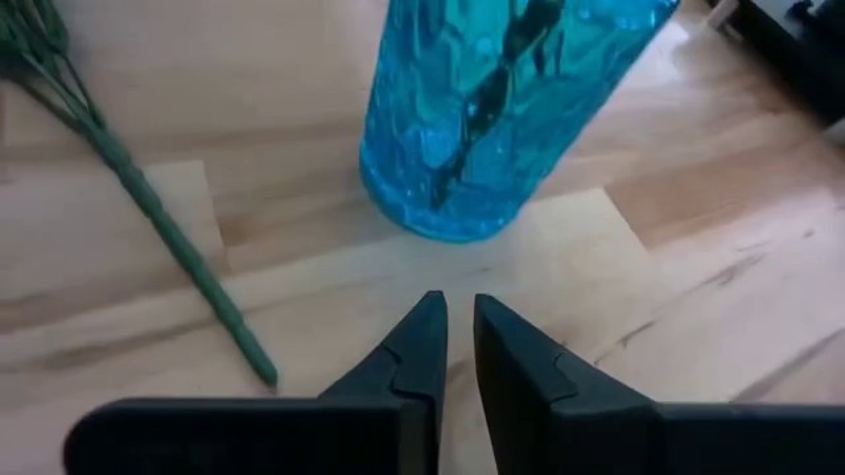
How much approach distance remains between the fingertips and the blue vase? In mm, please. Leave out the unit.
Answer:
5
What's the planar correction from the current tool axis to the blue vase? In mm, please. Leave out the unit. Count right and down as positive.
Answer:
(6, -59)
